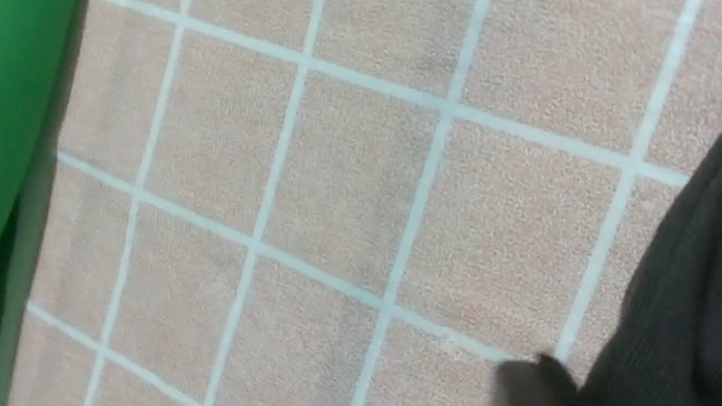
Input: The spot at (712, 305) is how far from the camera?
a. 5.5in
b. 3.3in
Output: a
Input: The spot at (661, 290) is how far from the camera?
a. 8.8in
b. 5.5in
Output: b
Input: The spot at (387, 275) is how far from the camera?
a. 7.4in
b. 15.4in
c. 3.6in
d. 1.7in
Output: a
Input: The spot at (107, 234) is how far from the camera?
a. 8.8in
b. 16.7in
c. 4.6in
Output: a
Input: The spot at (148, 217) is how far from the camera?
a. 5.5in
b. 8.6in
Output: b
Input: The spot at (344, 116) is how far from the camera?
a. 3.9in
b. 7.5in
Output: b
